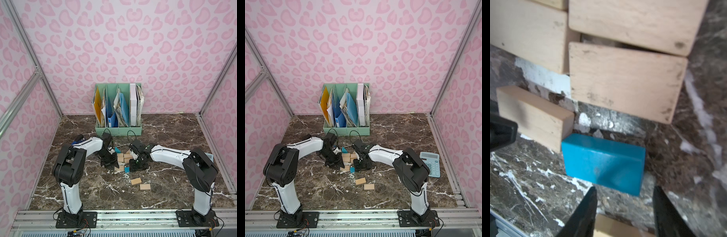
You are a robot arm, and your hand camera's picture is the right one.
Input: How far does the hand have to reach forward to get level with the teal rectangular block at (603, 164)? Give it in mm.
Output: 6 mm
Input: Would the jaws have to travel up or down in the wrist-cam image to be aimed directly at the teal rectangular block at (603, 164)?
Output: up
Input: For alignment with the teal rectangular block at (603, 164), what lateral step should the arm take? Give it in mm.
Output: left 15 mm
